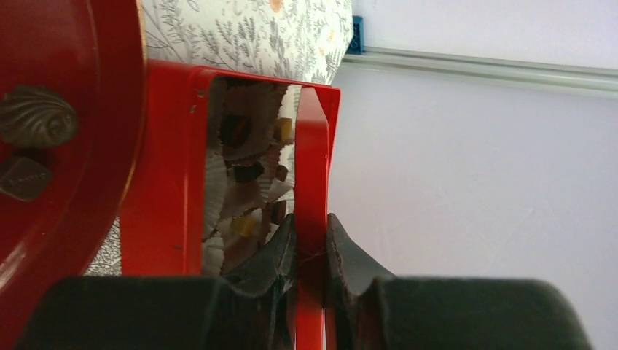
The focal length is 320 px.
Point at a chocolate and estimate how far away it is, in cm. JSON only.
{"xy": [26, 176], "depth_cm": 14.4}
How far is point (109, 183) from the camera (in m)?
0.17
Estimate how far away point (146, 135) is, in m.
0.18
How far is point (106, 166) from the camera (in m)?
0.17
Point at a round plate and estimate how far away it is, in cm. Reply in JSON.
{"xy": [71, 43], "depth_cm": 15.5}
